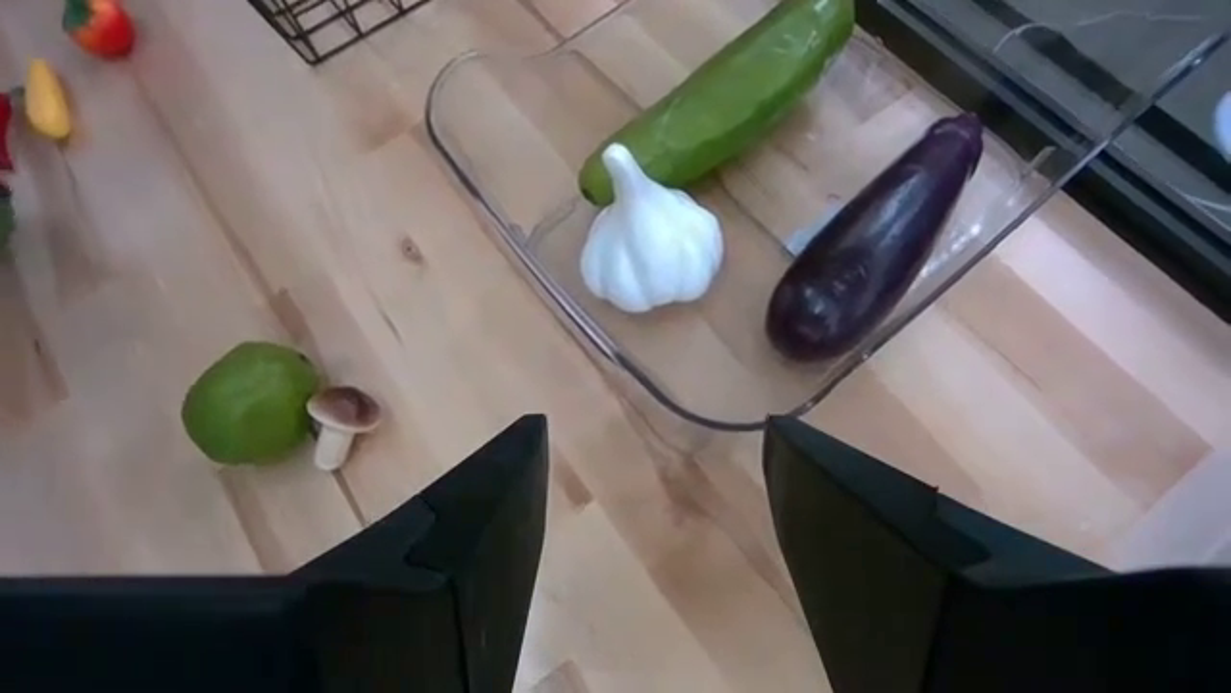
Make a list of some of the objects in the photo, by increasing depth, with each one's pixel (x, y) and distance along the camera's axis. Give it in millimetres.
- green lime: [249, 407]; 248 mm
- purple eggplant: [843, 283]; 251 mm
- brown mushroom: [341, 414]; 261 mm
- green cucumber: [737, 95]; 282 mm
- clear plastic bin: [516, 131]; 336 mm
- yellow pepper: [45, 99]; 345 mm

